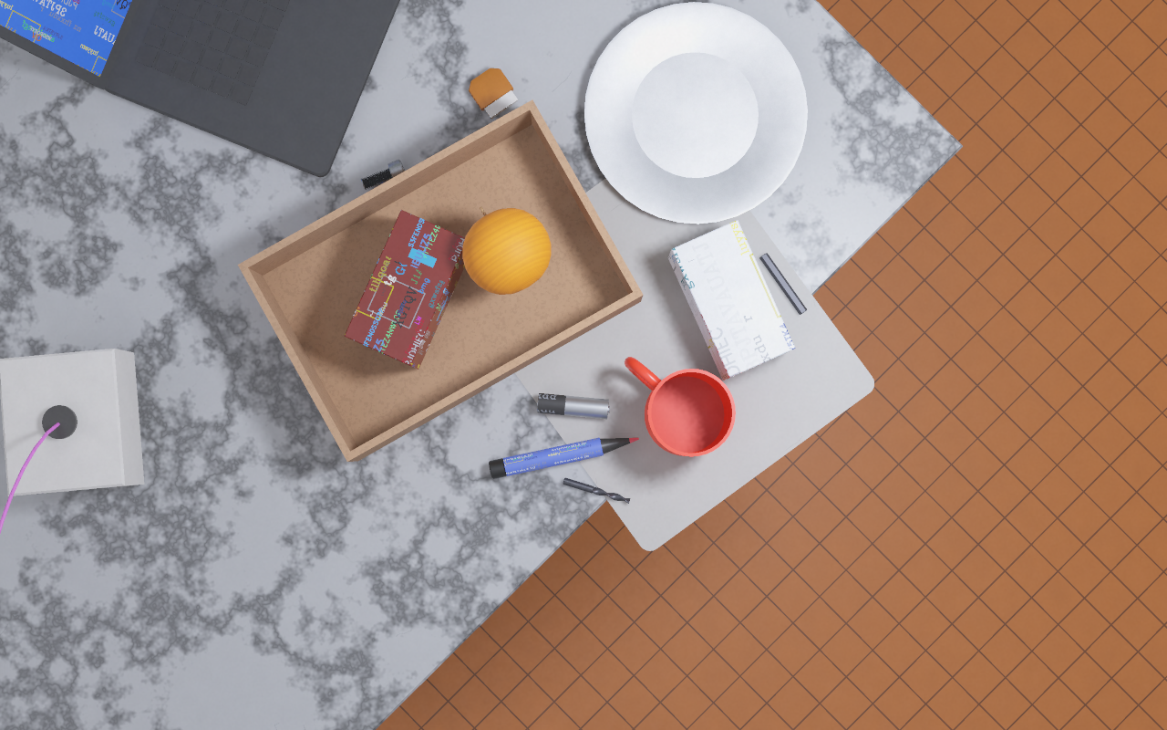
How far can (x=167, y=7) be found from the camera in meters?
1.663

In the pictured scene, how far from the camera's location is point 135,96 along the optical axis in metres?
1.660

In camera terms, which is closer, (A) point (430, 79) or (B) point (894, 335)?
(A) point (430, 79)

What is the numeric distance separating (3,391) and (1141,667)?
1.702 m

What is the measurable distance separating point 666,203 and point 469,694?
1.145 m

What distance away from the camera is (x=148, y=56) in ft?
5.450

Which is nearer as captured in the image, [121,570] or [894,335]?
[121,570]

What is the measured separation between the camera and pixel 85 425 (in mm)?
1585

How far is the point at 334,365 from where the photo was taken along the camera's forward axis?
165.6cm

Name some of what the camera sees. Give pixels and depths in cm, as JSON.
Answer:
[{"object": "battery", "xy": [573, 406], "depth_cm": 163.8}]

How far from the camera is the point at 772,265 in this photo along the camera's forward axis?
5.429 ft

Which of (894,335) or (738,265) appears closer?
(738,265)

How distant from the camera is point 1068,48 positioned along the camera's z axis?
262.4 cm

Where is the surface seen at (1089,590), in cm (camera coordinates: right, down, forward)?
(73.0, 32.6, 258.7)

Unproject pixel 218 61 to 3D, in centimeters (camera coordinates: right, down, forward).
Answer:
(-33.8, -28.1, 166.1)

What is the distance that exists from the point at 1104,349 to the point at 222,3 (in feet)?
4.835

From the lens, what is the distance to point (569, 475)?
1.655 metres

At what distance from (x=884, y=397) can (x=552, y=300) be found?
1.056 metres
